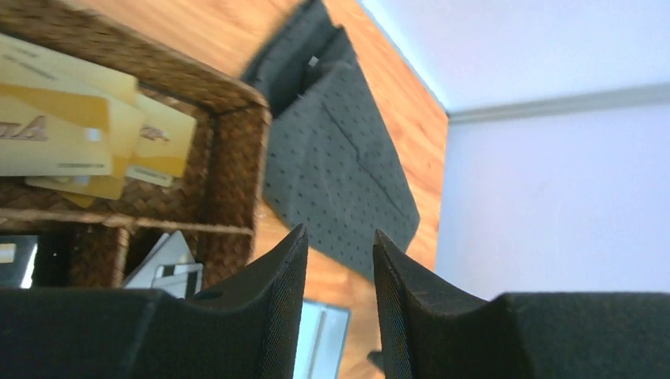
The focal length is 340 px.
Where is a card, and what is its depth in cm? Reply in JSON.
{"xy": [166, 134], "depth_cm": 27.6}
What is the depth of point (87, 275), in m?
0.204
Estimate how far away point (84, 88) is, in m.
0.228
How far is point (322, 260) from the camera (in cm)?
45.1
